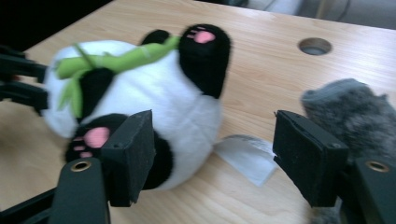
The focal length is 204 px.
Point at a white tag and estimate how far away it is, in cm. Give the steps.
Position in the image: (248, 156)
Opposite edges: (228, 136), (272, 172)
Apparent size = sqrt((272 - 228)**2 + (172 - 136)**2) = 57 px
Physical size ~ 5.8 cm
Depth = focal length * physical size / apparent size = 204 * 5.8 / 57 = 20.8 cm
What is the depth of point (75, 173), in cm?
6.1
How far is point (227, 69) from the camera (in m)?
0.177
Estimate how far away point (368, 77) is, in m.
0.267
